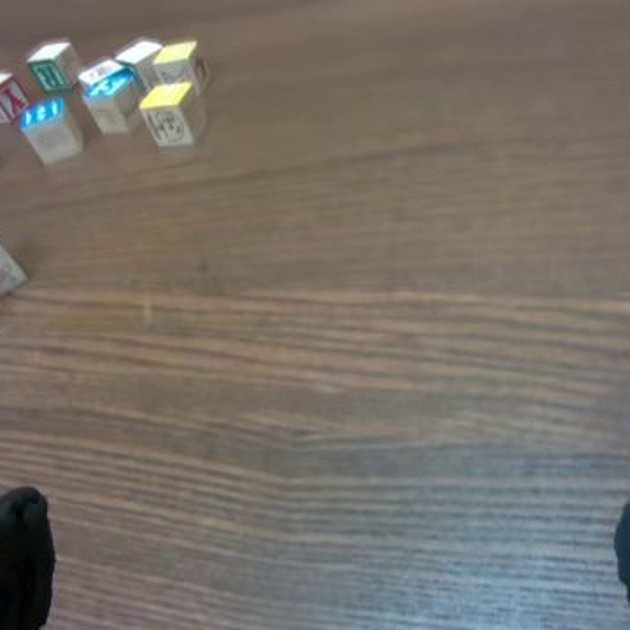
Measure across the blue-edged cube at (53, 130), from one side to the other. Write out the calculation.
Real size ≈ 3.4 cm
Edge pixels: (32, 144), (74, 118)
Apparent size = √((74 - 32)² + (144 - 118)²) = 49 px
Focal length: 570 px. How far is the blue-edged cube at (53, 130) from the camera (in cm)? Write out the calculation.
Distance from the camera = focal length × real size / apparent size = 570 × 3.4 / 49 = 39.6 cm
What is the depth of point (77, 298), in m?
0.300
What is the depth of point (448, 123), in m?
0.340
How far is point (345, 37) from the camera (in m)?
0.457
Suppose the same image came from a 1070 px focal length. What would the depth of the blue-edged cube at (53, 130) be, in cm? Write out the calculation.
Distance from the camera = focal length × real size / apparent size = 1070 × 3.4 / 49 = 74.2 cm
